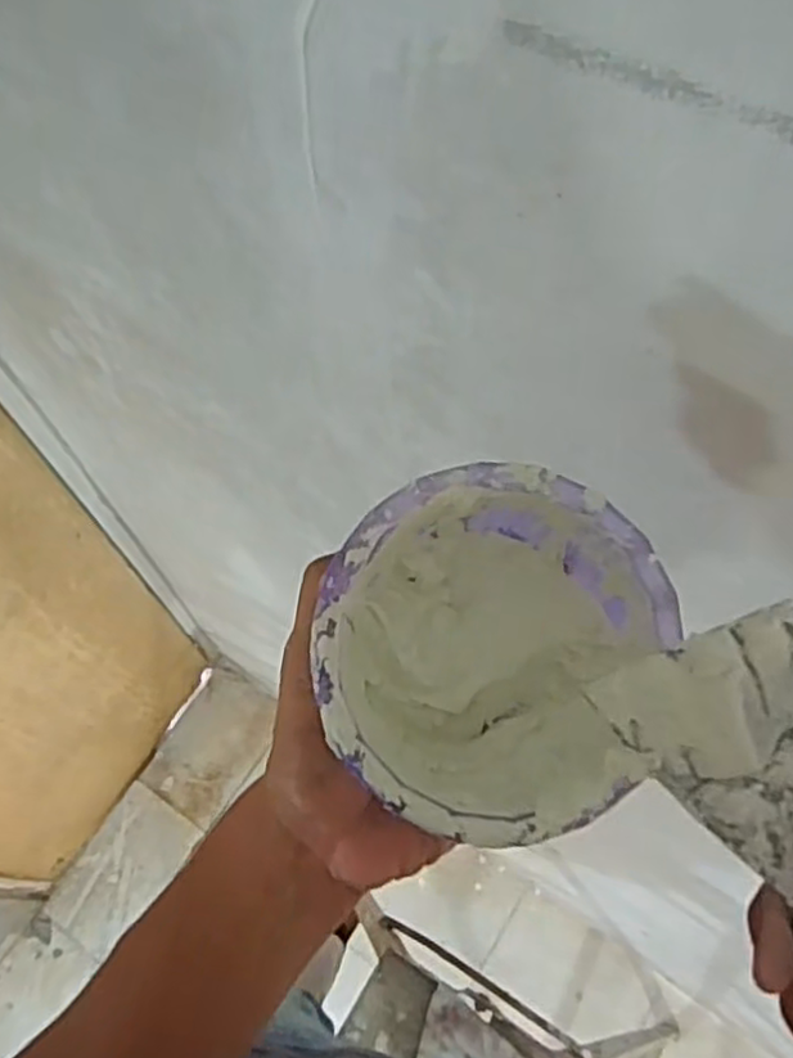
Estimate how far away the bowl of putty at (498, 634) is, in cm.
31.8
